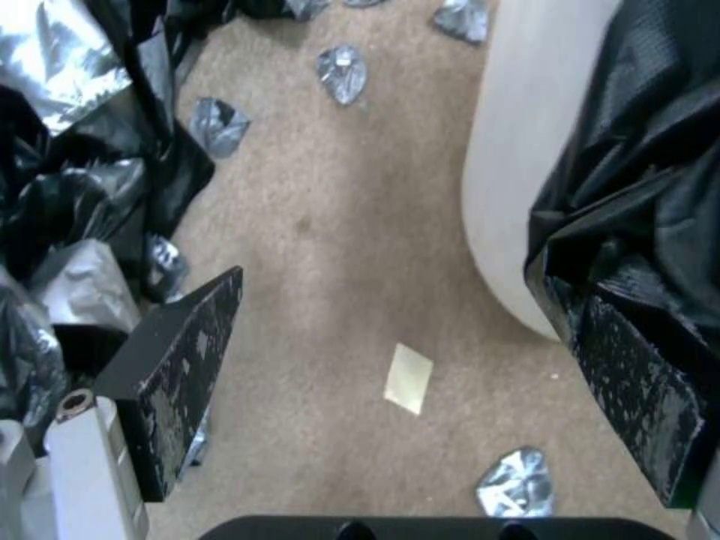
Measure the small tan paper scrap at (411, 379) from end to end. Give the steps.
Actual span ≈ 3.7 cm
Edges: (388, 373), (427, 384)
Apparent span = √((427 − 388)² + (384 − 373)²) = 41 px
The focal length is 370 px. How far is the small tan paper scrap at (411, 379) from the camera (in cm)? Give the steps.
Distance = focal length × actual span ÷ apparent span = 370 × 3.7 ÷ 41 = 33.4 cm
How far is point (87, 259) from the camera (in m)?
0.293
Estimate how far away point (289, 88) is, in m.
0.415
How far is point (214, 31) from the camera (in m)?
0.434
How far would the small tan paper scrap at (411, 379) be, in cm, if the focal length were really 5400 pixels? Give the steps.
Distance = focal length × actual span ÷ apparent span = 5400 × 3.7 ÷ 41 = 487.3 cm
